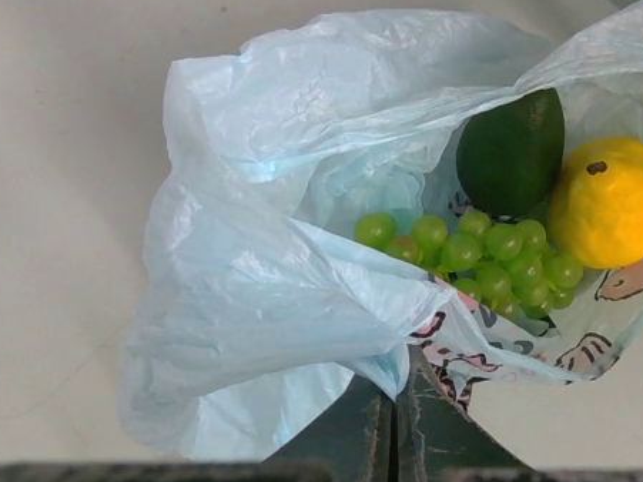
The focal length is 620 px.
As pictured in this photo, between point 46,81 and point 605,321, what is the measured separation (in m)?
0.42

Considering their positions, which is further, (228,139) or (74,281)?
(74,281)

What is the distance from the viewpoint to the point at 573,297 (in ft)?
1.11

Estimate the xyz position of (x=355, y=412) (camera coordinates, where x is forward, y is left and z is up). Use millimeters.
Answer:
(99, -6, -28)

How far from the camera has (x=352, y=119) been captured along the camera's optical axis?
0.757 ft

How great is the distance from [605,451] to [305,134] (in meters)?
0.25

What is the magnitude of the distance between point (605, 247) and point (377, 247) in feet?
0.41

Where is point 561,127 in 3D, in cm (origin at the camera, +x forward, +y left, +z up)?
(31.1, -12.6, 6.0)

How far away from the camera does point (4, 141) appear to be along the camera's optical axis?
468 millimetres

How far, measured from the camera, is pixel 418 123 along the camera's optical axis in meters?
0.24

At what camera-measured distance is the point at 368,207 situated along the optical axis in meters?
0.32

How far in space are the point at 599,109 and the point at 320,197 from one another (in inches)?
7.25

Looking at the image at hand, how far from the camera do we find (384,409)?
100 mm

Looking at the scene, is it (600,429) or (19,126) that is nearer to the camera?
(600,429)

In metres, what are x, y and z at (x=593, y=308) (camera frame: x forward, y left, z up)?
(0.325, -0.153, -0.038)

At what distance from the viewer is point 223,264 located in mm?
171

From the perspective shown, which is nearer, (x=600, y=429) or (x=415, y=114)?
(x=415, y=114)

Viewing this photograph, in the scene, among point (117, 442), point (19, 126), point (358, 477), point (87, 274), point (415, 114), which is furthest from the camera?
point (19, 126)

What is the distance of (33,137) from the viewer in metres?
0.47

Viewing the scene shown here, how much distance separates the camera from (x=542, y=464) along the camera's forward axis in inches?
12.97

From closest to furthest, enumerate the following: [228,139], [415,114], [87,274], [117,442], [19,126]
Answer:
1. [228,139]
2. [415,114]
3. [117,442]
4. [87,274]
5. [19,126]

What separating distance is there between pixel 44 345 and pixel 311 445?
0.37 meters

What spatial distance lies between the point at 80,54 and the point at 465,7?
281 mm
